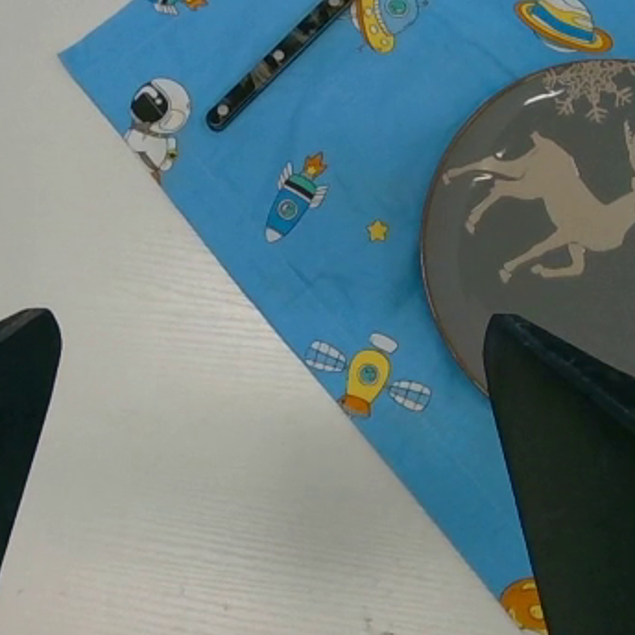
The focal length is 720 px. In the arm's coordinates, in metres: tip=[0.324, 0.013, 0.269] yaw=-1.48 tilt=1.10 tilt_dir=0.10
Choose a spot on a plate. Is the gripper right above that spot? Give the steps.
Plate: at (617, 222)
Where the gripper would land: (300, 377)
Error right in the picture ≈ 0.174 m
Error up in the picture ≈ 0.083 m
Picture right, in the arm's axes = (cos(yaw), sin(yaw)) = (cos(-1.48), sin(-1.48)) = (0.091, -0.996)
Picture up, in the arm's axes = (-sin(yaw), cos(yaw)) = (0.996, 0.091)
Move = error right × picture right + error up × picture up = 0.174 × (0.091, -0.996) + 0.083 × (0.996, 0.091) = (0.099, -0.166) m
Goal = tip + move = (0.324, 0.013) + (0.099, -0.166) = (0.423, -0.153) m
Length of the move = √(0.099² + (-0.166)²) = 0.193 m
Lined up (within 0.02 m)? 0.193 ≥ 0.02, so no
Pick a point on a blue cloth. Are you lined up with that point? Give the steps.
Blue cloth: at (270, 122)
Where the gripper would land: (300, 377)
Error right in the picture ≈ -0.018 m
Error up in the picture ≈ 0.145 m
Picture right, in the arm's axes = (cos(yaw), sin(yaw)) = (cos(-1.48), sin(-1.48)) = (0.091, -0.996)
Picture up, in the arm's axes = (-sin(yaw), cos(yaw)) = (0.996, 0.091)
Move = error right × picture right + error up × picture up = -0.018 × (0.091, -0.996) + 0.145 × (0.996, 0.091) = (0.143, 0.031) m
Goal = tip + move = (0.324, 0.013) + (0.143, 0.031) = (0.467, 0.044) m
Length of the move = √(0.143² + 0.031²) = 0.146 m
Lined up (within 0.02 m)? 0.146 ≥ 0.02, so no
